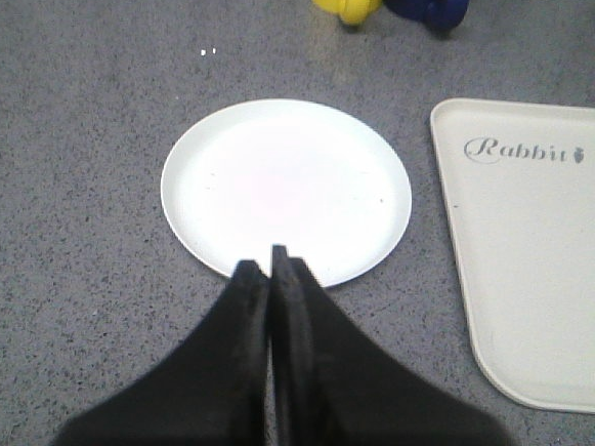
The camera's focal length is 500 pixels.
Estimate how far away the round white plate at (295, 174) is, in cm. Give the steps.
Physical size ≈ 18.4 cm
Edge pixels: (162, 177), (411, 203)
Apparent size = √((411 − 162)² + (203 − 177)²) = 250 px
Distance from the camera = focal length × physical size / apparent size = 500 × 18.4 / 250 = 36.8 cm
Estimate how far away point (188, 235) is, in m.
0.353
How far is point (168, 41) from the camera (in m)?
0.524
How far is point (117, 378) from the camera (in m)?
0.292
